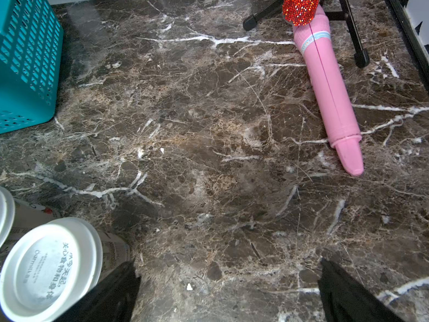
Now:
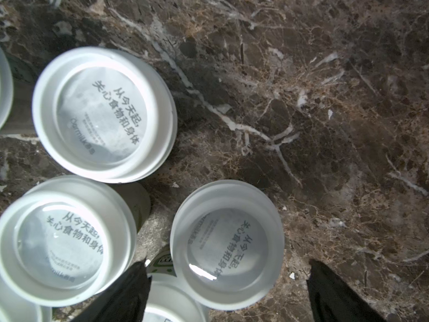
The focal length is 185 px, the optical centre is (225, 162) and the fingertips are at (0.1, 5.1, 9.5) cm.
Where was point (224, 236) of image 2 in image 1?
[53, 263]
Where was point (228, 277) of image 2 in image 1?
[57, 294]
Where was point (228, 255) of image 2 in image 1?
[57, 276]
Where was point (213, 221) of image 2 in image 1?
[43, 256]
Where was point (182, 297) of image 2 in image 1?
out of view
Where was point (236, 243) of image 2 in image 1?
[64, 264]
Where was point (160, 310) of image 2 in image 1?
out of view
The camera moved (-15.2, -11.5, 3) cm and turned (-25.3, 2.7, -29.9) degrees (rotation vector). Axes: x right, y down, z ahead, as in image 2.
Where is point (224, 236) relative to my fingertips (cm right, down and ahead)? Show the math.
Match in image 1: (53, 263)
Lens distortion: small
Corrected for the turn = (53, 263) rotated by (25.3, -2.7, 29.9) degrees = (34, 80)
Disparity in x = 34 − 224 = -190 px
Pixels from centre = 34 − 225 = -191 px
Depth = (focal length × move right − pixels from centre × move ahead) / disparity = (185 × (-15.2) − (-191) × 3) / (-190) = (-2812 − (-573)) / (-190) = -2239 / (-190) = 11.8 cm
Right of the camera ≈ -0.1 cm
Down from the camera ≈ 4.3 cm
Offset = (right, down, depth) − fingertips = (-0.1, 4.3, 11.8) − (0.1, 5.1, 9.5) = (-0.2, -0.8, 2.3) cm
Between the fingers? no
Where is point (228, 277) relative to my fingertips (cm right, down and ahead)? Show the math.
Match in image 1: (57, 294)
Lens distortion: small
Corrected for the turn = (57, 294) rotated by (25.3, -2.7, 29.9) degrees = (36, 110)
Disparity in x = 36 − 228 = -192 px
Pixels from centre = 36 − 225 = -189 px
Depth = (focal length × move right − pixels from centre × move ahead) / disparity = (185 × (-15.2) − (-189) × 3) / (-192) = (-2812 − (-567)) / (-192) = -2245 / (-192) = 11.7 cm
Right of the camera ≈ 0.2 cm
Down from the camera ≈ 6.8 cm
Offset = (right, down, depth) − fingertips = (0.2, 6.8, 11.7) − (0.1, 5.1, 9.5) = (0.1, 1.7, 2.2) cm
Between the fingers? no
